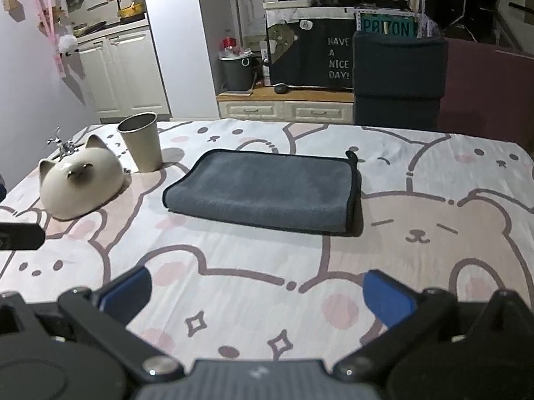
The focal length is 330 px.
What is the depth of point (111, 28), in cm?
217.7
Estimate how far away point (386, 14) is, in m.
1.672
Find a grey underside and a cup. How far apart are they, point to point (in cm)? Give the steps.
Grey underside: pixel (261, 189), depth ≈ 52.8 cm
Cup: pixel (139, 139), depth ≈ 58.4 cm
Difference in the image plane ≈ 24.9 cm
Depth difference = 58.4 - 52.8 = 5.6 cm
Distance = √(difference in the image plane² + depth difference²) = √(24.9² + 5.6²) = 25.5 cm
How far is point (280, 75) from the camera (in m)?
2.206
